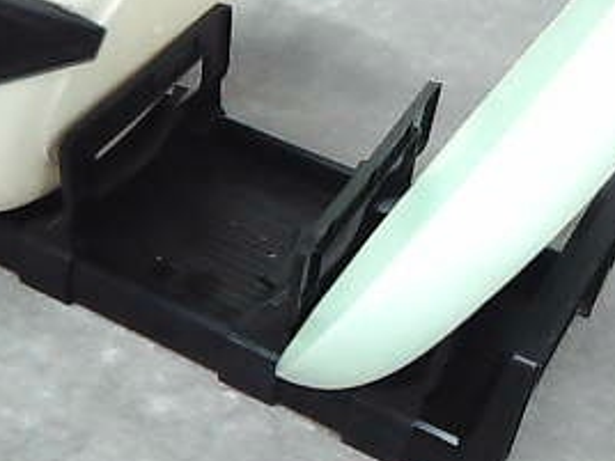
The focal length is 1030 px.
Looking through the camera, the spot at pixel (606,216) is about 13.4 inches away.
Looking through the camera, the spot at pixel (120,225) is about 16.5 inches away.
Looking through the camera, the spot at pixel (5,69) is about 11.9 inches away.
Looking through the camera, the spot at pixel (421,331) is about 10.4 inches away.
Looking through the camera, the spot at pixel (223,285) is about 15.9 inches away.
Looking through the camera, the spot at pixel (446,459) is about 13.5 inches away.
